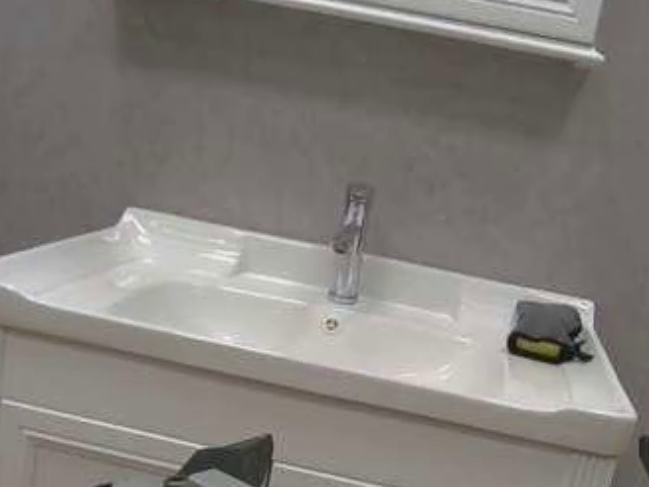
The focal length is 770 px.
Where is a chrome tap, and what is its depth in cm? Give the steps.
Position in the image: (347, 242)
Endpoints: (341, 304), (357, 184)
Size in pixels = √((357 − 341)² + (304 − 184)²) = 121 px
Actual size ≈ 19.3 cm
Depth = focal length × actual size / size in pixels = 770 × 19.3 / 121 = 122.8 cm
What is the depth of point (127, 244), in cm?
125.3
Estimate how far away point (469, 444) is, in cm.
83.9
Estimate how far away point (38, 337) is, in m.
0.869
